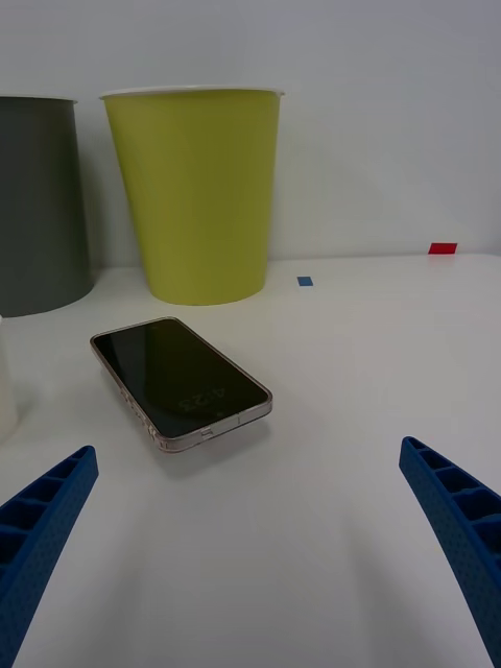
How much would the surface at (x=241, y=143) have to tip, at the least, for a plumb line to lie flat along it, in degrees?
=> Around 9°.
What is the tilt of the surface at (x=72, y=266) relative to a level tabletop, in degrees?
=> Around 86°.
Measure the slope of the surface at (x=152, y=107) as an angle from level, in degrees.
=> Around 81°.
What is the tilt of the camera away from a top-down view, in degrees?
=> Around 63°.
